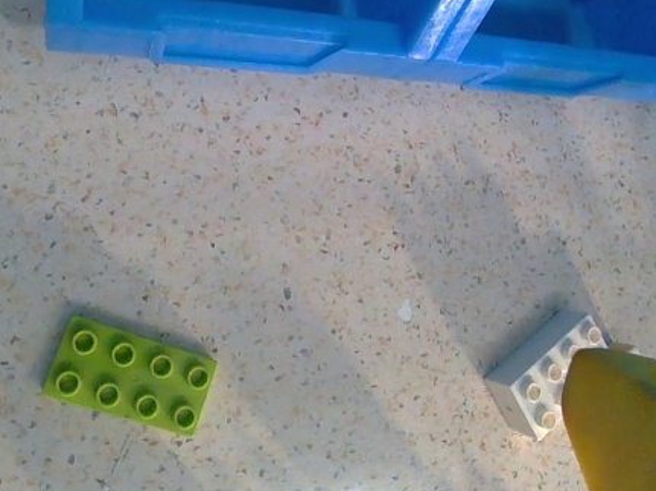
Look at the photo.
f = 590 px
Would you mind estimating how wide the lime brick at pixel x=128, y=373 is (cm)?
The physical width of the lime brick at pixel x=128, y=373 comes out to 3.2 cm.

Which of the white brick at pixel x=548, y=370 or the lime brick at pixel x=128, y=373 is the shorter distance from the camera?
Out of the white brick at pixel x=548, y=370 and the lime brick at pixel x=128, y=373, closest to the camera is the lime brick.

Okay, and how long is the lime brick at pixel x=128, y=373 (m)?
At full length, the lime brick at pixel x=128, y=373 measures close to 0.063 m.

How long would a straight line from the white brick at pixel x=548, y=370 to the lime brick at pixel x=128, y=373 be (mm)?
The distance of the white brick at pixel x=548, y=370 from the lime brick at pixel x=128, y=373 is about 201 mm.

